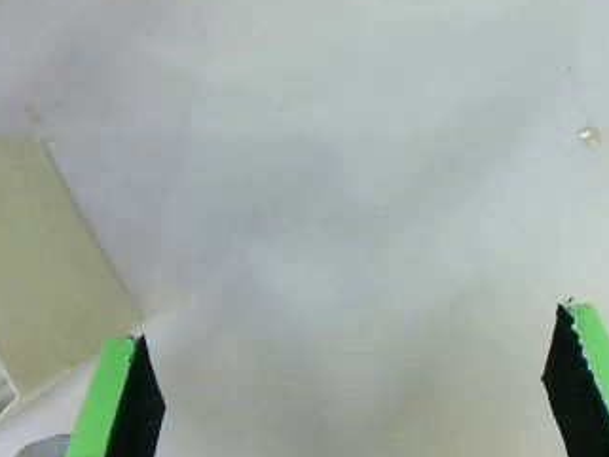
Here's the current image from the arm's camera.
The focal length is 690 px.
### Could you estimate how far the spot at pixel (340, 91) is from the camera?
[A] 24 centimetres [B] 12 centimetres
A

### What's the range from the camera to the spot at pixel (105, 112)?
[A] 25 centimetres [B] 7 centimetres [C] 14 centimetres
A

### The spot at pixel (351, 260) and the spot at pixel (518, 127): distance?
[A] 7 centimetres [B] 4 centimetres
A

### please estimate depth for the spot at pixel (351, 260)
[A] 24 centimetres [B] 13 centimetres
A

### Give me the depth of the spot at pixel (327, 167).
[A] 42 centimetres [B] 24 centimetres
B

### How far away from the viewer does the spot at pixel (518, 127) sit?
[A] 11 centimetres [B] 23 centimetres [C] 3 centimetres [D] 6 centimetres
B

### How far into the scene is the spot at pixel (308, 423), counting from the camera?
[A] 41 centimetres [B] 9 centimetres [C] 24 centimetres [D] 15 centimetres
C

### Distance between the spot at pixel (308, 423) and the spot at pixel (327, 167) please
[A] 9 centimetres [B] 2 centimetres [C] 19 centimetres [D] 5 centimetres
A

